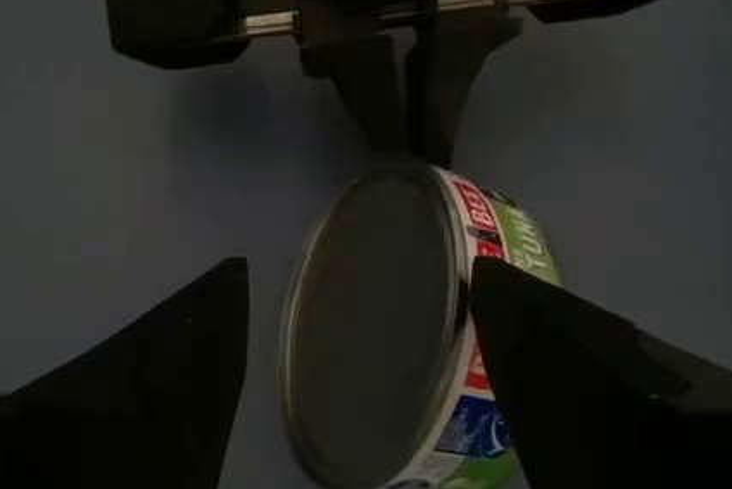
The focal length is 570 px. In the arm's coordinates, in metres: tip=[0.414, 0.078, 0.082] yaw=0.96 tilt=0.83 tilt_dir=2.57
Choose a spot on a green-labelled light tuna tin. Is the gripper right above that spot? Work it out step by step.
Green-labelled light tuna tin: pixel (396, 424)
Where the gripper would land: (349, 360)
Offset right in the picture: about 0.008 m
Offset up in the picture: about -0.024 m
Picture right, in the arm's axes = (cos(yaw), sin(yaw)) = (cos(0.96), sin(0.96)) = (0.574, 0.819)
Picture up, in the arm's axes = (-sin(yaw), cos(yaw)) = (-0.819, 0.574)
Move = offset right * picture right + offset up * picture up = 0.008 * (0.574, 0.819) + (-0.024) * (-0.819, 0.574) = (0.024, -0.007) m
Target = tip + move = (0.414, 0.078) + (0.024, -0.007) = (0.438, 0.071) m
Distance to move = sqrt(0.024^2 + (-0.007)^2) = 0.025 m
Lined up (within 0.02 m)? 0.025 >= 0.02, so no
